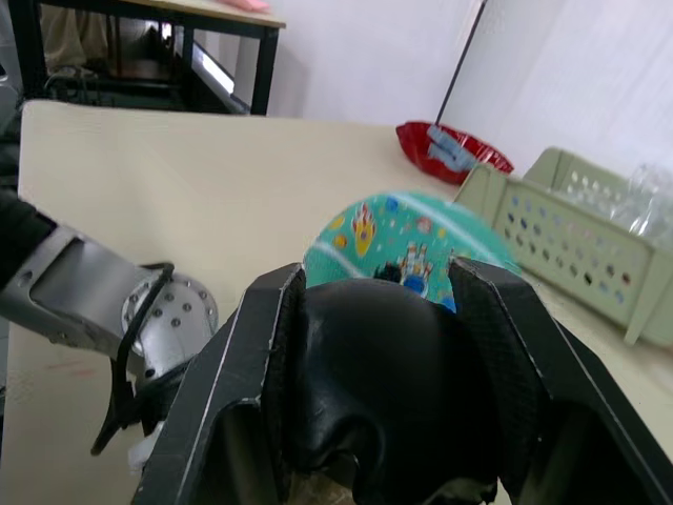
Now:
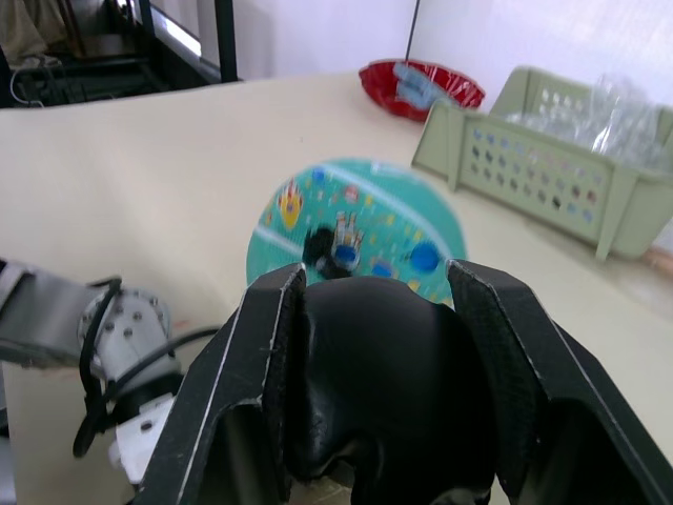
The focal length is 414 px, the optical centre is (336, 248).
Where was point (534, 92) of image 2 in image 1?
[564, 172]
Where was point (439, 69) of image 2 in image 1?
[470, 138]
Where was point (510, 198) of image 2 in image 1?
[540, 268]
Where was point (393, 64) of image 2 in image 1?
[428, 126]
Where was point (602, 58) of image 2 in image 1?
[630, 152]
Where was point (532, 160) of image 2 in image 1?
[568, 233]
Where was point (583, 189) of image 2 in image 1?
[617, 269]
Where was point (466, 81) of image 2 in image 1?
[496, 153]
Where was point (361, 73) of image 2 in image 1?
[398, 128]
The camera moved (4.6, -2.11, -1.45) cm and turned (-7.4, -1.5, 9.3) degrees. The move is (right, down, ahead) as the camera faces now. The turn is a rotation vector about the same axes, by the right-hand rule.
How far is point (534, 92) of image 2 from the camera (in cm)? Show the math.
Match in image 1: (564, 172)
Lens distortion: small
Without the rotation = (564, 172) rotated by (7.4, 1.5, -9.3) degrees = (567, 74)
Disparity in x = 567 − 534 = 33 px
Pixels from centre = 567 − 336 = 231 px
Depth = (focal length × move right − pixels from centre × move ahead) ÷ disparity = (414 × 4.6 − 231 × (-1.45)) ÷ 33 = (1904.4 − (-334.95)) ÷ 33 = 2239.35 ÷ 33 = 67.9 cm
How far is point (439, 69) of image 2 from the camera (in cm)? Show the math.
Match in image 1: (470, 138)
Lens distortion: small
Without the rotation = (470, 138) rotated by (7.4, 1.5, -9.3) degrees = (464, 55)
Disparity in x = 464 − 439 = 25 px
Pixels from centre = 464 − 336 = 128 px
Depth = (focal length × move right − pixels from centre × move ahead) ÷ disparity = (414 × 4.6 − 128 × (-1.45)) ÷ 25 = (1904.4 − (-185.6)) ÷ 25 = 2090 ÷ 25 = 83.6 cm
